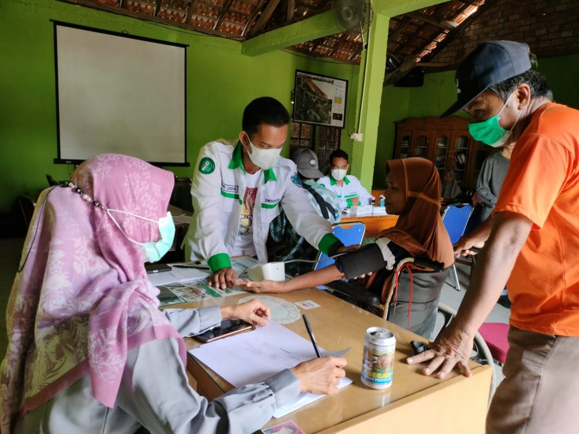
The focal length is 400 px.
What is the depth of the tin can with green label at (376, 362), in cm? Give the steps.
Edges: (380, 327), (374, 389)
Physical span across the line of sight ≈ 13.8 cm
Span in pixels = √((380 - 374)² + (389 - 327)²) = 62 px
Depth = focal length · physical span / span in pixels = 400 · 13.8 / 62 = 89.0 cm
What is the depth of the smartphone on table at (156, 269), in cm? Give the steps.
Edges: (145, 268), (171, 268)
Physical span across the line of sight ≈ 10.9 cm
Span in pixels = 171 - 145 = 26 px
Depth = focal length · physical span / span in pixels = 400 · 10.9 / 26 = 167.7 cm
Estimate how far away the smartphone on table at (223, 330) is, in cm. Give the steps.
Edges: (193, 338), (248, 322)
Physical span across the line of sight ≈ 16.2 cm
Span in pixels = √((248 - 193)² + (338 - 322)²) = 57 px
Depth = focal length · physical span / span in pixels = 400 · 16.2 / 57 = 113.7 cm
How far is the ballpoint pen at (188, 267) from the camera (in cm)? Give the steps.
Edges: (172, 266), (209, 268)
Physical span across the line of sight ≈ 16.2 cm
Span in pixels = √((209 - 172)² + (268 - 266)²) = 37 px
Depth = focal length · physical span / span in pixels = 400 · 16.2 / 37 = 175.1 cm
